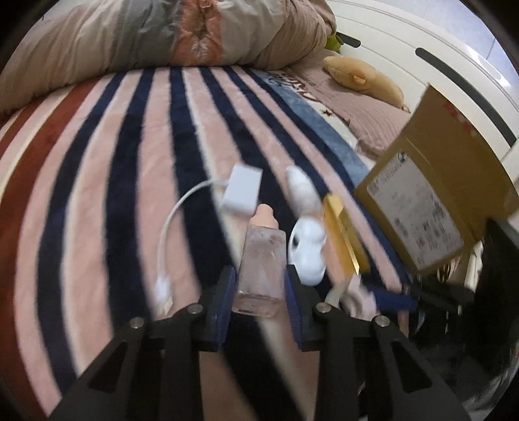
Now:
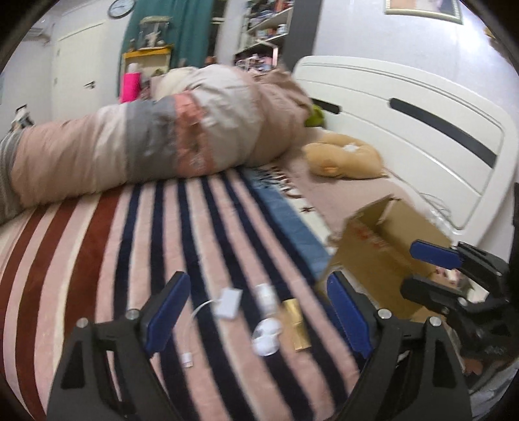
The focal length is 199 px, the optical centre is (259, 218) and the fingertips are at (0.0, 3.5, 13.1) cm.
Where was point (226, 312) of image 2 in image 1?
[238, 201]
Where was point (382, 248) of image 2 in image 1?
[474, 133]
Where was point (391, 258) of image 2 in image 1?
[483, 149]
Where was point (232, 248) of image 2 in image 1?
[243, 123]
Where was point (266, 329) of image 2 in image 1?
[306, 235]
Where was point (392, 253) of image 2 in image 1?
[484, 143]
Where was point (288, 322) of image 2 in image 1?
[334, 228]
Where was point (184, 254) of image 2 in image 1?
[170, 124]
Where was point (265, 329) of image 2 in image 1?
[305, 235]
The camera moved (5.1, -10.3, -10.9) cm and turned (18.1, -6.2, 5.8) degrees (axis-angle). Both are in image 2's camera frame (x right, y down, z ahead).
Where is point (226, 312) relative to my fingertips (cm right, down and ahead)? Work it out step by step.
Same point in image 1: (238, 201)
Lens distortion: too large to triangulate
Estimated depth ≈ 27.0 cm
Right of the camera ≈ -4.8 cm
Down from the camera ≈ 13.9 cm
Offset = (right, down, depth) - fingertips = (-4.8, 13.9, 27.0) - (0.0, 3.5, 13.1) = (-4.8, 10.4, 13.9) cm
If I closed now, would that point be between the fingertips? no
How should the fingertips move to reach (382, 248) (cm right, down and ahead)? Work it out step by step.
Same point in image 1: (474, 133)
Lens distortion: too large to triangulate
Estimated depth ≈ 18.8 cm
Right of the camera ≈ 13.7 cm
Down from the camera ≈ 3.3 cm
Offset = (right, down, depth) - fingertips = (13.7, 3.3, 18.8) - (0.0, 3.5, 13.1) = (13.7, -0.2, 5.7) cm
If I closed now, would that point be between the fingertips? no
